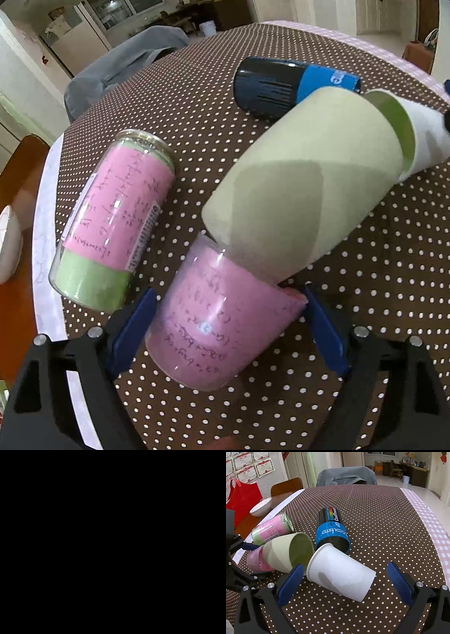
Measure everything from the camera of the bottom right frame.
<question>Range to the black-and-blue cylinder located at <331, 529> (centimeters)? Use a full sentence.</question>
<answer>The distance from the camera to the black-and-blue cylinder located at <331, 529> is 18.4 centimeters.</answer>
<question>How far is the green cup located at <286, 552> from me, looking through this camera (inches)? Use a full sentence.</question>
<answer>The green cup located at <286, 552> has a depth from the camera of 5.8 inches.</answer>
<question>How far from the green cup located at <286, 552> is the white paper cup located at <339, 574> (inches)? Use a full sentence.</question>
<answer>The actual distance between the white paper cup located at <339, 574> and the green cup located at <286, 552> is close to 3.5 inches.</answer>
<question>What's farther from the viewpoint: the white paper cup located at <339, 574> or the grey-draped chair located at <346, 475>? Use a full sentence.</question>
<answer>In terms of distance to the camera, between the white paper cup located at <339, 574> and the grey-draped chair located at <346, 475> the larger belongs to the grey-draped chair.</answer>
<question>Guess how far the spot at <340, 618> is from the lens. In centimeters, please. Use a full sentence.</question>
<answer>The spot at <340, 618> lies at roughly 13.2 centimeters from the camera.</answer>
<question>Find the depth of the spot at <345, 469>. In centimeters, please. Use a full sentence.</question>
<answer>The distance from the camera to the spot at <345, 469> is 68.6 centimeters.</answer>
